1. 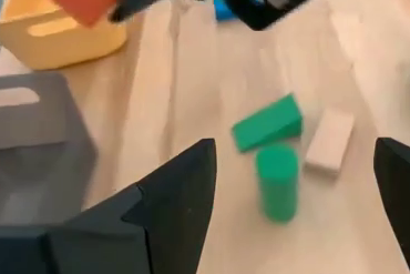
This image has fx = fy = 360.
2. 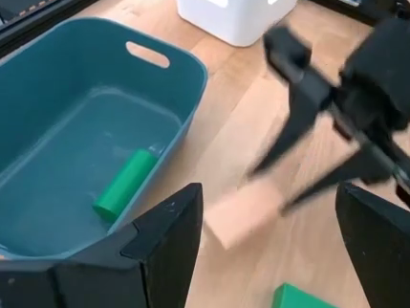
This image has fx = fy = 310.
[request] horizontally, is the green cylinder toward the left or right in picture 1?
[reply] right
